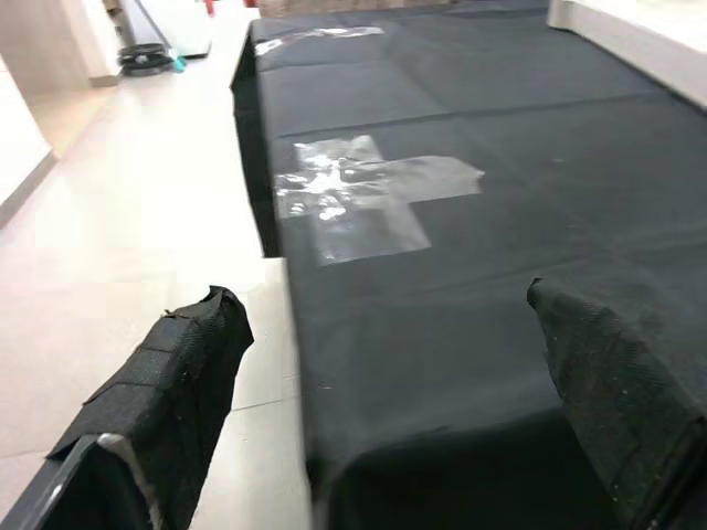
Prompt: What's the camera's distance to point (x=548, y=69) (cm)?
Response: 48.2 centimeters

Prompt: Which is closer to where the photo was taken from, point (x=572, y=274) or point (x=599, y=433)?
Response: point (x=599, y=433)

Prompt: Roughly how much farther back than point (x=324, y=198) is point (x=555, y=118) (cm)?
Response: 8.6 centimeters

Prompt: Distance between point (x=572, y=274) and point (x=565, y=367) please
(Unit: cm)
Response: 14.5 centimeters

